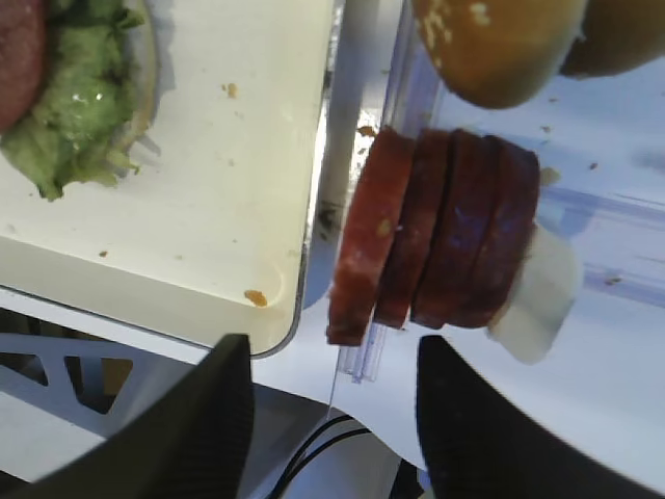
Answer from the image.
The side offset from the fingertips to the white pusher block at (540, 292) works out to 6 cm to the right.
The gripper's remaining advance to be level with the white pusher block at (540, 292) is 2 cm.
